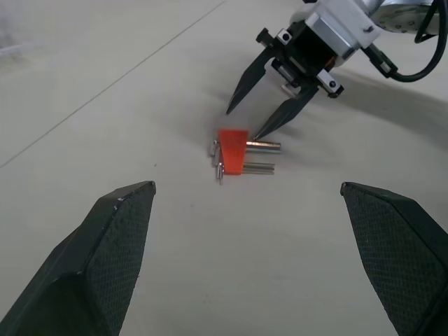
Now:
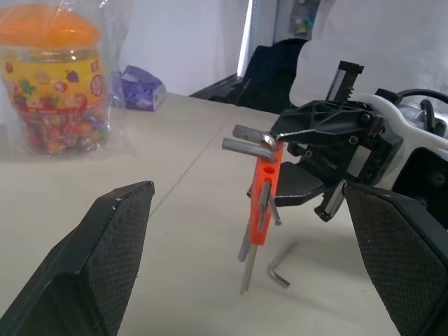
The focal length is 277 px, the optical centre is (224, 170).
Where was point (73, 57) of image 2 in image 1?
out of view
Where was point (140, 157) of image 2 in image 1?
out of view
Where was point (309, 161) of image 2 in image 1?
moved
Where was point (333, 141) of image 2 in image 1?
moved
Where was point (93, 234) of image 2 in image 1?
on the gripper
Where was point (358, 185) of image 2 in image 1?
on the gripper
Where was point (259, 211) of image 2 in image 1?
moved
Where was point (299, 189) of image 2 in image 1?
moved
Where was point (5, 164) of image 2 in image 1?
out of view
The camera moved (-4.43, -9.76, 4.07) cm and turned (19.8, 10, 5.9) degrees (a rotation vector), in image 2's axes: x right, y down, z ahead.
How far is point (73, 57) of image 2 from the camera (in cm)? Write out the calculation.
In image 1: out of view, so can't triangulate
Estimated depth ≈ 37.9 cm
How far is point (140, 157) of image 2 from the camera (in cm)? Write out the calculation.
In image 1: out of view, so can't triangulate
Estimated depth ≈ 45.6 cm
